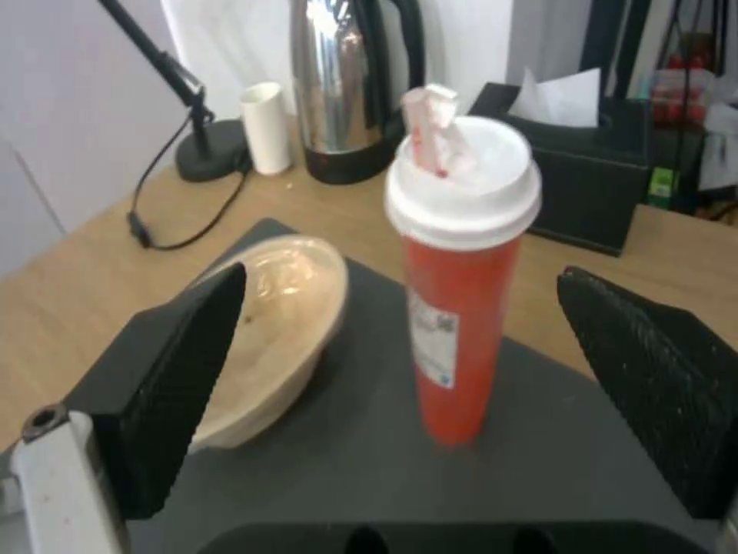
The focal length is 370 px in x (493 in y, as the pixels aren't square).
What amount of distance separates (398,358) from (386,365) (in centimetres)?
1.4

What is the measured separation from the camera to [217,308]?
0.10 metres

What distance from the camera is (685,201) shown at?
0.78m

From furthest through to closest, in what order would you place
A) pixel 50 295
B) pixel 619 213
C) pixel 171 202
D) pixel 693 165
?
pixel 693 165 → pixel 171 202 → pixel 50 295 → pixel 619 213

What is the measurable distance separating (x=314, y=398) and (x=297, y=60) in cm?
37.5

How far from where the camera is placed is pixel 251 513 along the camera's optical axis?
0.30m

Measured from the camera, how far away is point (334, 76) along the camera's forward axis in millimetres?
523

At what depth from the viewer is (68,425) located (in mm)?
66

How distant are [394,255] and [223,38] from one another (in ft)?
2.11

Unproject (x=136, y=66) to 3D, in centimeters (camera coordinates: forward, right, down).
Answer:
(92.0, -58.0, -39.0)

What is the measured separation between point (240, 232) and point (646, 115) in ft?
1.73

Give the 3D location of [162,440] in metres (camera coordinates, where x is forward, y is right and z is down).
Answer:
(0.080, -0.045, 0.027)

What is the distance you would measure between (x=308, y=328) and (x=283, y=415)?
0.214 ft

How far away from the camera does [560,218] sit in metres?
0.45

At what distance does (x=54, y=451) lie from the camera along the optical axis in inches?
2.48

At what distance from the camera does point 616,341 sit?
95 millimetres

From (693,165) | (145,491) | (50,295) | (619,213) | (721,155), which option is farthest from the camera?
(721,155)

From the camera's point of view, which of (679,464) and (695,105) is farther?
(695,105)

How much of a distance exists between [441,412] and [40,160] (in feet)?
3.47

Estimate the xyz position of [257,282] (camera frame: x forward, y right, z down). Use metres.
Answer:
(0.391, -0.118, 0.005)

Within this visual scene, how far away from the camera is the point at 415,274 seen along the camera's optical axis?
0.737 feet

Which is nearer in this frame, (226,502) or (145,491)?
(145,491)

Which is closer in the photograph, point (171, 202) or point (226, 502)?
point (226, 502)
